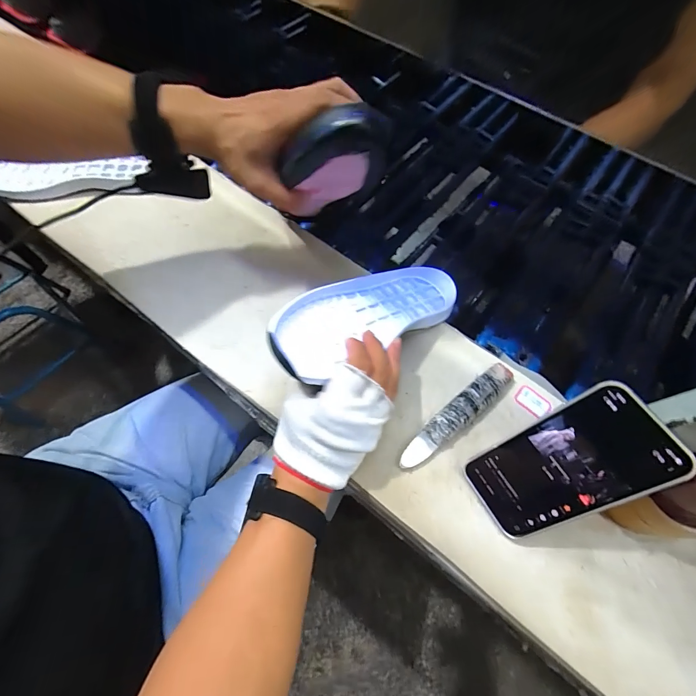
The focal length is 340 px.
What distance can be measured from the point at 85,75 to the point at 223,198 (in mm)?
213

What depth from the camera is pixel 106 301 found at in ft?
4.153

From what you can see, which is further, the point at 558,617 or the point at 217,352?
the point at 217,352

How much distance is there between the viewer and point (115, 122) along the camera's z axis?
301 mm

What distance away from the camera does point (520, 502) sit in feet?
1.033

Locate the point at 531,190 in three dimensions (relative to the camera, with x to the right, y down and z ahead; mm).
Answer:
(338, -291, 630)

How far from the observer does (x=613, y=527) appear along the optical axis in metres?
0.336

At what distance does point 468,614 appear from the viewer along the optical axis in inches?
34.48

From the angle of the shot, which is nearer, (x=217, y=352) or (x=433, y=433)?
(x=433, y=433)

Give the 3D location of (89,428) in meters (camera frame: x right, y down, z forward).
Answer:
(-0.366, 0.115, 0.483)

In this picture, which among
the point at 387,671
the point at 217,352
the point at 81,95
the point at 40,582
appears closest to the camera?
the point at 40,582

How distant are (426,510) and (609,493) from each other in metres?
0.153

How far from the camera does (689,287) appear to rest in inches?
22.07

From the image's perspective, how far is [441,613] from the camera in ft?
2.878

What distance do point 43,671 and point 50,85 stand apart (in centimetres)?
42.3

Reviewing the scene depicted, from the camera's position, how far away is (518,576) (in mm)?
313

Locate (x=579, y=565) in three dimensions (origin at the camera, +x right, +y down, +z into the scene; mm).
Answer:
(218, 205, 322)

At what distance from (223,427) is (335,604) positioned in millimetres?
665

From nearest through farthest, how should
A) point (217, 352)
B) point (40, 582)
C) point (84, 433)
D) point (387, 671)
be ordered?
point (40, 582) < point (217, 352) < point (84, 433) < point (387, 671)

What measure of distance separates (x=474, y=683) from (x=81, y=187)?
4.239 ft

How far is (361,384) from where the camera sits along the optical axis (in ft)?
0.971

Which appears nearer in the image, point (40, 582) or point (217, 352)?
point (40, 582)

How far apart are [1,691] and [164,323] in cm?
32.0
